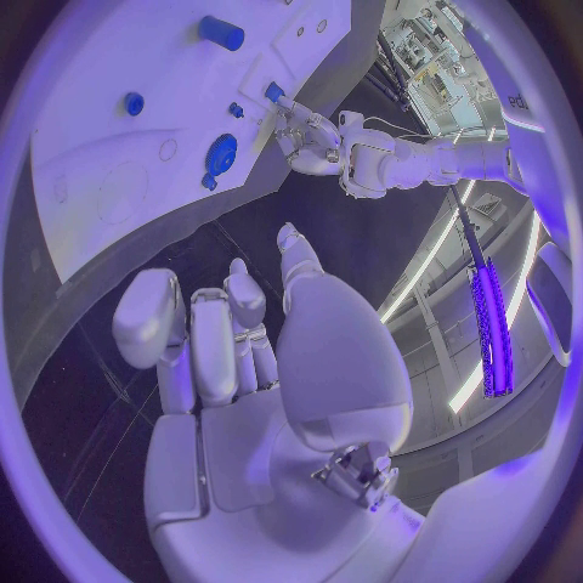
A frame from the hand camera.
Operator: From this vantage point, how far off is the surface at <275, 119>?
Robot: 27.1 centimetres
Operator: how far the surface at <176, 227> from the surface at <363, 256>
Robot: 98.5 centimetres
Operator: Tell me how far into the scene the surface at <363, 256> sits, measured from the camera.
Robot: 95.4 centimetres
Operator: What's the camera depth reading for the surface at <388, 204>?
Robot: 79.7 centimetres
Operator: Which one's nearer, the surface at <160, 211> or the surface at <176, 227>?
Robot: the surface at <160, 211>
Operator: Compare the surface at <241, 169> with the surface at <372, 236>: which one is closer to the camera?
Robot: the surface at <241, 169>
